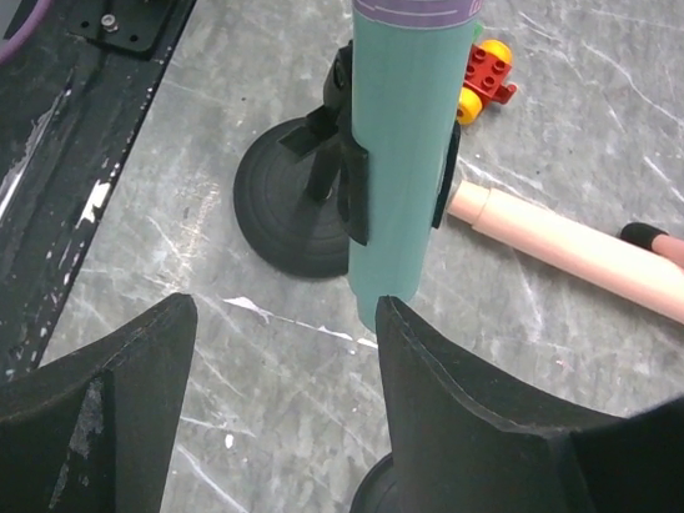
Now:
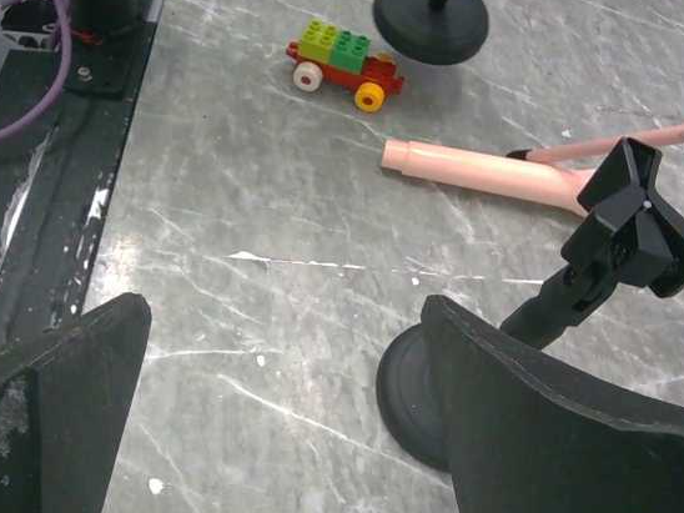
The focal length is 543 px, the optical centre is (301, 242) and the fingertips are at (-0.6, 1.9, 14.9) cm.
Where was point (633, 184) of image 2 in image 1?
out of view
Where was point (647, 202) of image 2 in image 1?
out of view
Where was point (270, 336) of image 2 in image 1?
[246, 413]
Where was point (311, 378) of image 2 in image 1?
[279, 476]
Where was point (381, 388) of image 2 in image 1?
out of view
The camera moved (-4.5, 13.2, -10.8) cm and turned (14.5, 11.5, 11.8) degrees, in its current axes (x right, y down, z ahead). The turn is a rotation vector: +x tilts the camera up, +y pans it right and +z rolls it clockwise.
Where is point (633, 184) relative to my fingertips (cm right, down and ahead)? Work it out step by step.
In image 1: out of view, so can't triangulate
Depth by eye ≈ 22.5 cm
Right of the camera = (x - centre x) · depth / focal length = (633 - 301) · 22.5 / 543 = 13.8 cm
Down from the camera = (y - centre y) · depth / focal length = (184 - 242) · 22.5 / 543 = -2.4 cm
From the fingertips = (right, down, depth) - fingertips = (13.8, -2.4, 22.5) - (-0.6, 1.9, 14.9) = (14.4, -4.3, 7.6) cm
Between the fingers? no
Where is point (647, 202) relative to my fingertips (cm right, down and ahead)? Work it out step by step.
In image 1: out of view, so can't triangulate
Depth by eye ≈ 22.0 cm
Right of the camera = (x - centre x) · depth / focal length = (647 - 301) · 22.0 / 543 = 14.0 cm
Down from the camera = (y - centre y) · depth / focal length = (202 - 242) · 22.0 / 543 = -1.6 cm
From the fingertips = (right, down, depth) - fingertips = (14.0, -1.6, 22.0) - (-0.6, 1.9, 14.9) = (14.6, -3.5, 7.1) cm
Between the fingers? no
